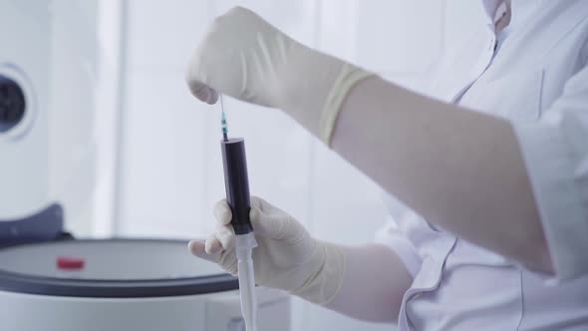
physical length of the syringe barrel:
11.3 centimeters
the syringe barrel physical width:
2.9 centimeters
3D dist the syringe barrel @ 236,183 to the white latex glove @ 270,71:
18.5 centimeters
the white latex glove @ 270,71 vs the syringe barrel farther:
The syringe barrel
